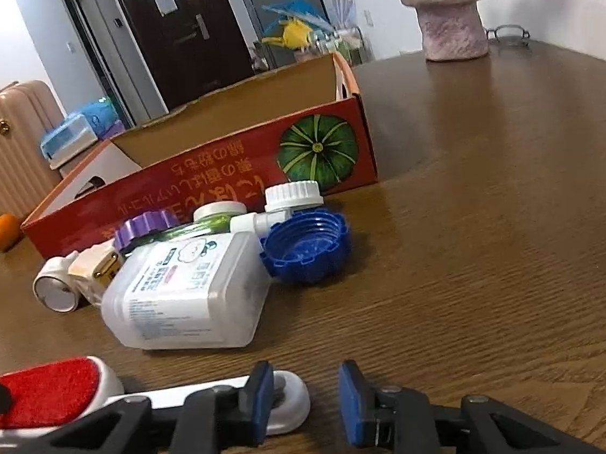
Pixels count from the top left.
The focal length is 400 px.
Tell me the distance between the camera and the cardboard box.
a) 50.6 cm
b) 99.6 cm
c) 25.7 cm
d) 196.1 cm
c

Can you tell how far the blue cap is from the camera?
a) 5.4 cm
b) 11.1 cm
c) 23.2 cm
c

Can I get the width of the blue cap?
a) 5.1 cm
b) 3.4 cm
a

Determine the distance from the blue cap located at (306, 248) to the cardboard box located at (288, 124).
a) 13.8 cm
b) 9.1 cm
b

